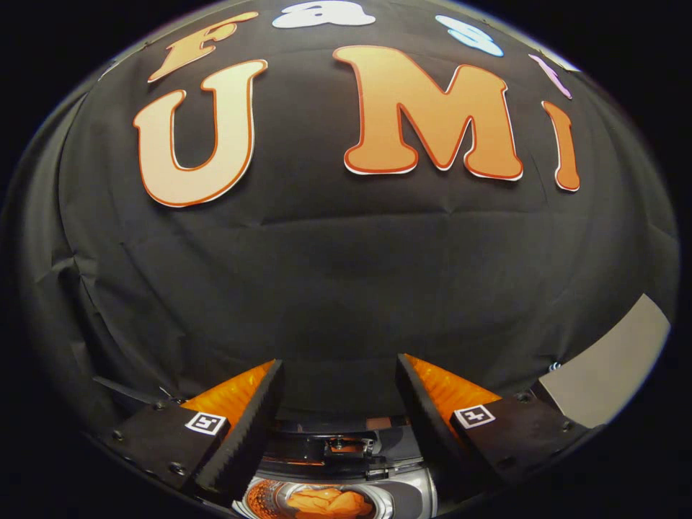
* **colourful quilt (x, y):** can't see any colourful quilt
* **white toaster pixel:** not in view
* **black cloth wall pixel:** (332, 288)
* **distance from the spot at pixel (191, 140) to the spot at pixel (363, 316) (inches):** 22.1
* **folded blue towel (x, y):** not visible
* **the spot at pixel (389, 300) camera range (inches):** 18.7
